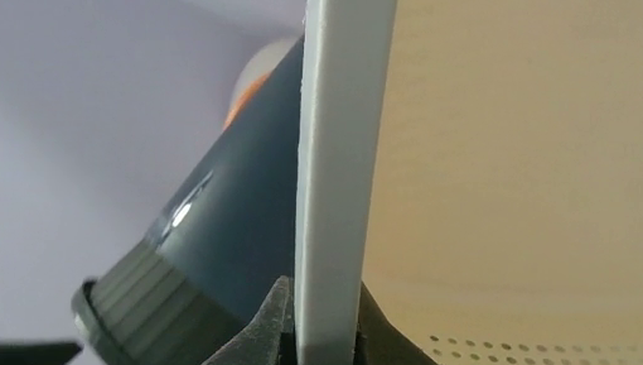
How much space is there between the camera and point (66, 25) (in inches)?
32.08

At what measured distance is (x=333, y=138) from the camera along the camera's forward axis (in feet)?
0.262

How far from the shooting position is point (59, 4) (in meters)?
0.814

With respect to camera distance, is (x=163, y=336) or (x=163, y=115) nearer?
(x=163, y=336)

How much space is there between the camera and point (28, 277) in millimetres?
790

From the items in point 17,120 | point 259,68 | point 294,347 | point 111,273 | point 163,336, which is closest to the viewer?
point 294,347

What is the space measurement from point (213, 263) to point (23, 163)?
54.3 cm

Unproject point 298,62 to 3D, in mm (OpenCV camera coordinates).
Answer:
(-19, -98, 458)

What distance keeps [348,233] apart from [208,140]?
2.634 ft

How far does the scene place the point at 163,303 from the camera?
0.388 metres

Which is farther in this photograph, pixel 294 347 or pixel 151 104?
pixel 151 104

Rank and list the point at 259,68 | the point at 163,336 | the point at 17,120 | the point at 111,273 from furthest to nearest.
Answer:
the point at 17,120 → the point at 259,68 → the point at 111,273 → the point at 163,336

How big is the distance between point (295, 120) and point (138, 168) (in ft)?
1.604

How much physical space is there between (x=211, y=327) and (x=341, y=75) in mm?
335

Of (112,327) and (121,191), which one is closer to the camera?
(112,327)

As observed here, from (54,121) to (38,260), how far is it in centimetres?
20.5

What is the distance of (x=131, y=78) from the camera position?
2.744ft

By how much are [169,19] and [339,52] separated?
0.844 meters

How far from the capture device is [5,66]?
79.3cm

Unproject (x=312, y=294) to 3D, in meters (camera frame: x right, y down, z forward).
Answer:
(-0.002, 0.018, 0.087)

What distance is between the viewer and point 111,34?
0.831 metres

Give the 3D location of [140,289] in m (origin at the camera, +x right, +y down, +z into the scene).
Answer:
(-0.134, 0.080, 0.400)

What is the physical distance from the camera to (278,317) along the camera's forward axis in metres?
0.109
